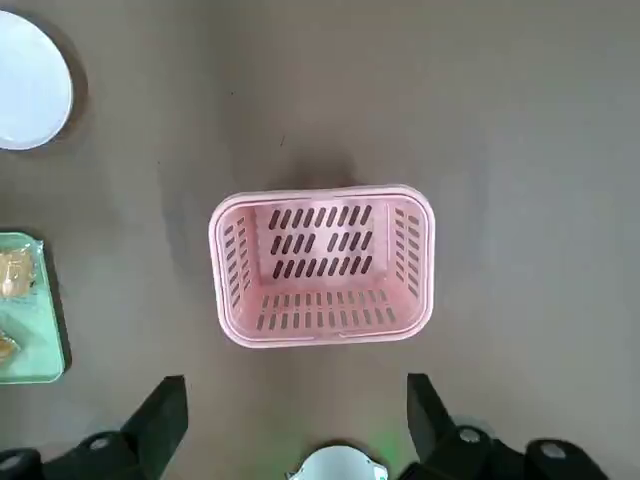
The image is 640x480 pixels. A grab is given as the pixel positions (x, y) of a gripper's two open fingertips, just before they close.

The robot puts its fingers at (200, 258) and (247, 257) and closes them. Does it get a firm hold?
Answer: Yes

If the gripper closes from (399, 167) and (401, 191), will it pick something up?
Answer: No

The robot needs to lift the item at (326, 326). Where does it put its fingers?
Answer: [[325, 170], [328, 214]]

